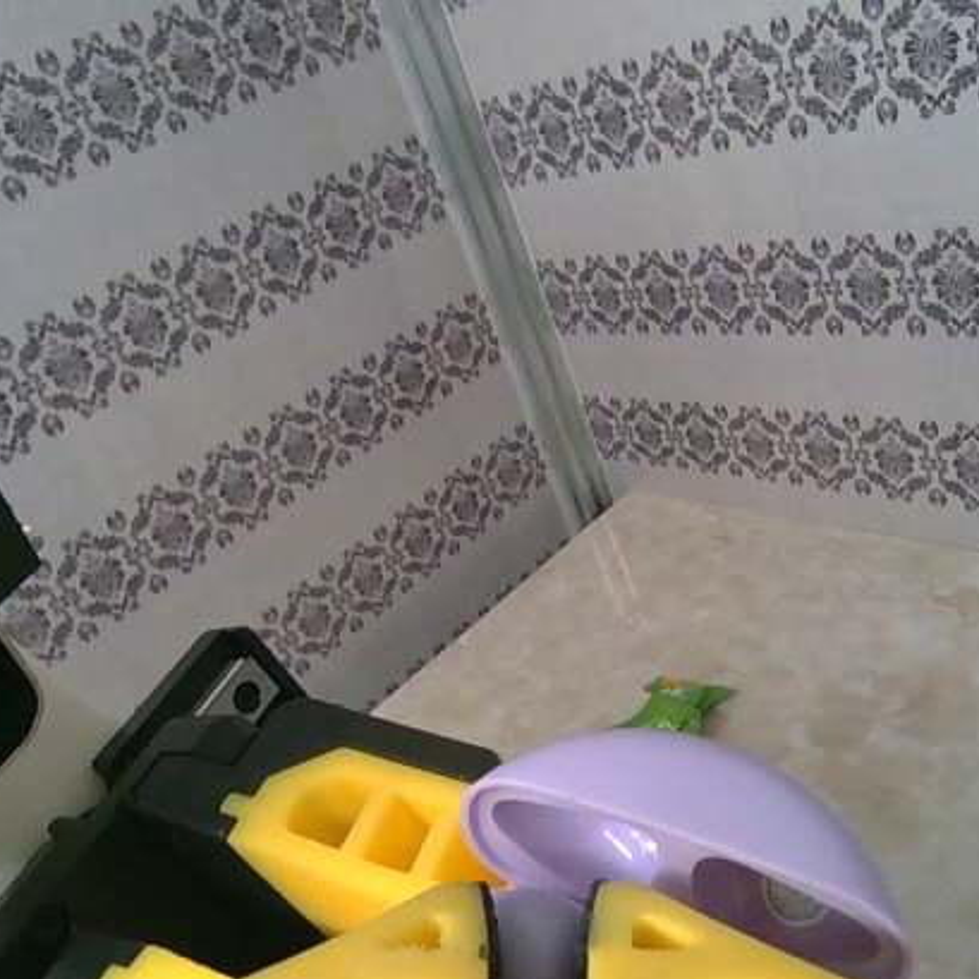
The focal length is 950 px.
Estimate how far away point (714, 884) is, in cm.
9.7
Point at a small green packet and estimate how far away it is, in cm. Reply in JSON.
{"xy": [676, 704], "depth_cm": 62.2}
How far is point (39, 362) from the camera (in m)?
0.61
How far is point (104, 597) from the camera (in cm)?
67.3
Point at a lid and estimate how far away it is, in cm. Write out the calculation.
Location: (688, 815)
Opposite edges: (488, 775), (888, 891)
Apparent span = √((888 − 488)² + (891 − 775)²) = 416 px
Actual span ≈ 4.1 cm
Distance from the camera = focal length × actual span ÷ apparent span = 950 × 4.1 ÷ 416 = 9.4 cm
